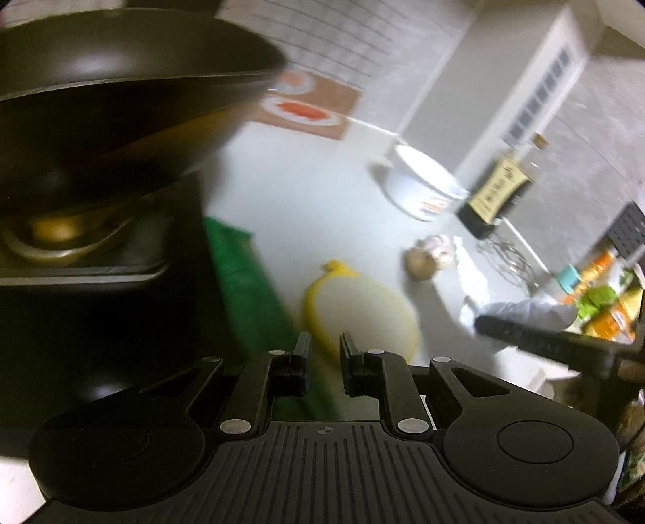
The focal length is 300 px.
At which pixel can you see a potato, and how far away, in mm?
(419,262), 371 mm

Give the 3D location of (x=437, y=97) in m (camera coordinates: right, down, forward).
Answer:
(0.254, -0.379, 0.557)

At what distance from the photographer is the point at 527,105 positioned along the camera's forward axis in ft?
1.465

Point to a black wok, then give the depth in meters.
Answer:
(121, 92), 0.074 meters

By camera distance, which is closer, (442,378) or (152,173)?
(442,378)

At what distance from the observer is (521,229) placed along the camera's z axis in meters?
0.600

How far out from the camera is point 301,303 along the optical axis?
0.885ft

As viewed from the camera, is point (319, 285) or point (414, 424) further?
point (319, 285)

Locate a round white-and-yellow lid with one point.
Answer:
(361, 312)

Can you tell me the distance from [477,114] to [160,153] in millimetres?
588

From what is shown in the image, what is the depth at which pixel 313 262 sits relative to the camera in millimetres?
314

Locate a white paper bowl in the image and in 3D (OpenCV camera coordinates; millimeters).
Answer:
[423, 185], at (159, -130, 445)

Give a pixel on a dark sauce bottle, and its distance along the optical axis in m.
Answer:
(498, 189), 0.532 m

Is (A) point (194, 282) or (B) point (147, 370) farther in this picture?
(A) point (194, 282)

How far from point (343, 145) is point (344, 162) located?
86mm

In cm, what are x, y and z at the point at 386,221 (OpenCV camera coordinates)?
(9.7, -7.1, 45.1)

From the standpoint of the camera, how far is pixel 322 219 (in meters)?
0.375

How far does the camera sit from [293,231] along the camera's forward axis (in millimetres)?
334

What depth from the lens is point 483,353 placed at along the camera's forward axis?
33.7 cm

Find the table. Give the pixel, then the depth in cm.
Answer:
(306, 209), 37.5 cm

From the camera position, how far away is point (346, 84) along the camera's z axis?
514mm

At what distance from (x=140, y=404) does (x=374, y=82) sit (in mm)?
645

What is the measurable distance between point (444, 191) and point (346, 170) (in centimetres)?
17.4
